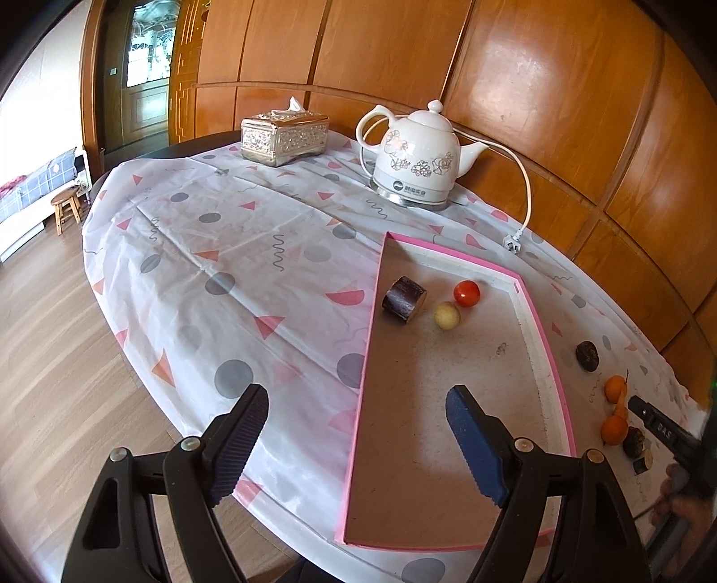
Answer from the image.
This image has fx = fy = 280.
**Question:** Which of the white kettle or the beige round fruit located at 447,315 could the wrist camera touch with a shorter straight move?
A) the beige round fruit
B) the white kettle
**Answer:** A

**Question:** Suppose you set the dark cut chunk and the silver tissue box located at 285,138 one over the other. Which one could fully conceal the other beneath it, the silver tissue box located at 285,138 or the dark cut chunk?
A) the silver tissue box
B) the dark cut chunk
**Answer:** A

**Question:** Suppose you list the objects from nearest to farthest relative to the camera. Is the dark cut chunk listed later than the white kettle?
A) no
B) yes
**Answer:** A

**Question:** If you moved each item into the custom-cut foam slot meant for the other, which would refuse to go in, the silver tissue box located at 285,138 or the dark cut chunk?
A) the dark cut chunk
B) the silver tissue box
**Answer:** B

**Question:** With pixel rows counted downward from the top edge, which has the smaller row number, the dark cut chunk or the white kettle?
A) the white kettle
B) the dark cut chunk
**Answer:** A

